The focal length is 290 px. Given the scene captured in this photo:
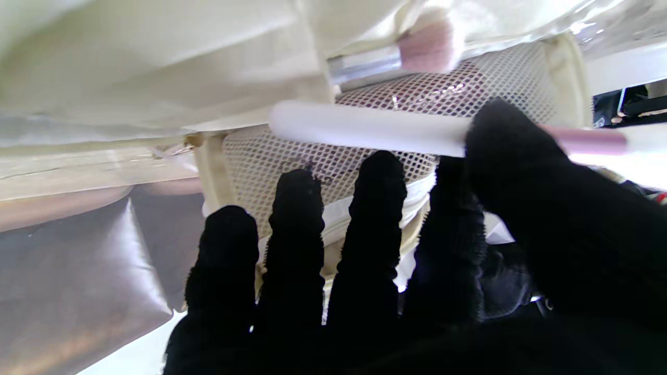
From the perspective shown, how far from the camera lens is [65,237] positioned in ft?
1.235

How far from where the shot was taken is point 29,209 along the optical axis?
344 millimetres

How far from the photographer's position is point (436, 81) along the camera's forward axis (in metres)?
0.156

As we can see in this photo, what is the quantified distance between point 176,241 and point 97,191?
15.3cm

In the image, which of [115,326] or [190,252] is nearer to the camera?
[115,326]

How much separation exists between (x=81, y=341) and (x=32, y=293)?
0.083 meters

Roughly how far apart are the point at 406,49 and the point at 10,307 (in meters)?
0.475

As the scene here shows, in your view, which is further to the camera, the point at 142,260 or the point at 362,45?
the point at 142,260

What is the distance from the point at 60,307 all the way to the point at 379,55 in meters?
0.471

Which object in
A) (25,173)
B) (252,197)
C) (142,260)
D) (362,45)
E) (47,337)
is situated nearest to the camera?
(362,45)

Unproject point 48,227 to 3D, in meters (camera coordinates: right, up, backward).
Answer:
(-0.370, -0.052, -0.365)

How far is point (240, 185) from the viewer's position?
15.3cm

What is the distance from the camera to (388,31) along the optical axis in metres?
0.108

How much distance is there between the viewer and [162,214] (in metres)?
0.511

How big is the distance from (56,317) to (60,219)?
12.5 centimetres

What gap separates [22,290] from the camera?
32.5cm

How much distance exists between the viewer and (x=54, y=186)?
1.011 ft

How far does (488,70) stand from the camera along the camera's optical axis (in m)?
0.159

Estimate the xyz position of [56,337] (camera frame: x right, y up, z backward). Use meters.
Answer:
(-0.331, -0.179, -0.335)

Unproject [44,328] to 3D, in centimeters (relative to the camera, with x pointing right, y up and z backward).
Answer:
(-34.0, -16.5, -32.9)

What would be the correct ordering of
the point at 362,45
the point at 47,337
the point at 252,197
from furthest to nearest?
the point at 47,337
the point at 252,197
the point at 362,45

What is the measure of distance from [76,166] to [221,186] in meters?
0.184

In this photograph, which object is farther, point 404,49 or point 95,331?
point 95,331
